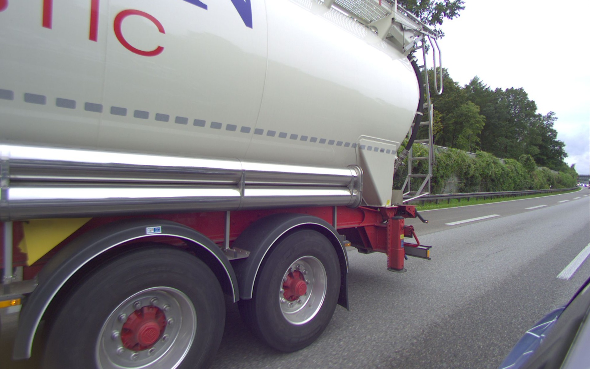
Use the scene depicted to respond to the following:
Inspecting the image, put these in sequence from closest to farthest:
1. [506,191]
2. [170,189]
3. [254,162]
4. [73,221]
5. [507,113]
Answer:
[73,221]
[254,162]
[170,189]
[506,191]
[507,113]

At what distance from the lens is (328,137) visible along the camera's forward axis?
10.3 feet

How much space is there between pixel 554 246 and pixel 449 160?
59.4ft

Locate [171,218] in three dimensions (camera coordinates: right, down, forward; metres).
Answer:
(-1.52, 0.46, 3.88)

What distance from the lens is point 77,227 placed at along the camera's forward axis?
2.04 m

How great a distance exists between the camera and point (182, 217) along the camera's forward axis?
3.84 metres

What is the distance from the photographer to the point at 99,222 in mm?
2114

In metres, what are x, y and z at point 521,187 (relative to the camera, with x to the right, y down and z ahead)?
(29.13, 0.83, 38.47)

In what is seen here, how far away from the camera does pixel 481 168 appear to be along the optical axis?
1127 inches

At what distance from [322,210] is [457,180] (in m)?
27.0

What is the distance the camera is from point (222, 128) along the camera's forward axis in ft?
7.83

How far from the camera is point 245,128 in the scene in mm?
2461

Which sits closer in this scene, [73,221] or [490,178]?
[73,221]

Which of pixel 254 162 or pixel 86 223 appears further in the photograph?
pixel 254 162

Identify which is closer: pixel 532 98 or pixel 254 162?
pixel 254 162

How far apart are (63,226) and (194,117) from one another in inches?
43.0

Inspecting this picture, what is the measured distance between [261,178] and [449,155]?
2544 cm

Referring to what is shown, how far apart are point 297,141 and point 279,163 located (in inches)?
12.2

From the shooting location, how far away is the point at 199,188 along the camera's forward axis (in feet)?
13.3

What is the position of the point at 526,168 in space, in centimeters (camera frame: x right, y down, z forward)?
(3108, -156, 4028)

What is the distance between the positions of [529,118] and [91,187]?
91.2 meters

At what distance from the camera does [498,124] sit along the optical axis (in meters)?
70.9

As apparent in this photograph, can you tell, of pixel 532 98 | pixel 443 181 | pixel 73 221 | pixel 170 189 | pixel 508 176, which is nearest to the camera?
pixel 73 221
